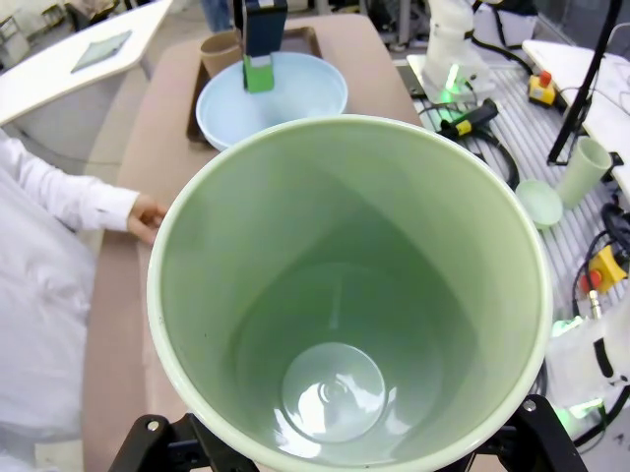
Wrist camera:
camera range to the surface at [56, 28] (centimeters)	358.1
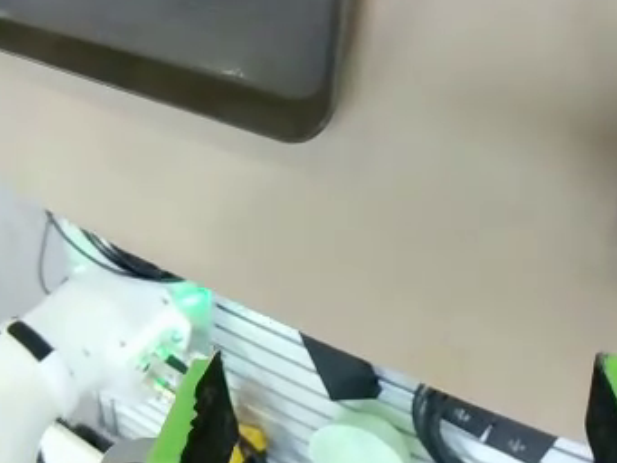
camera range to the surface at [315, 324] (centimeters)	48.6
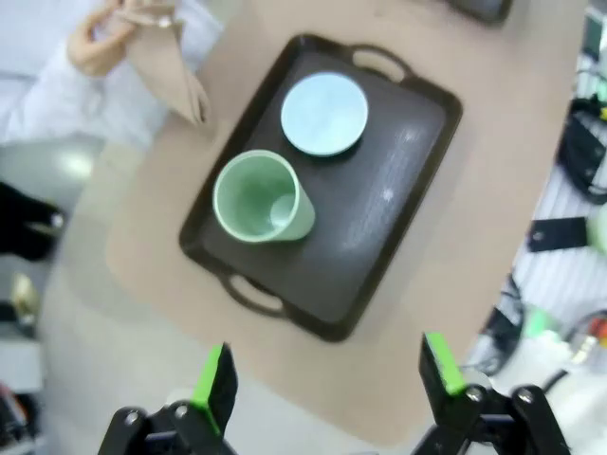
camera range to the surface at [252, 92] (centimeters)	52.2
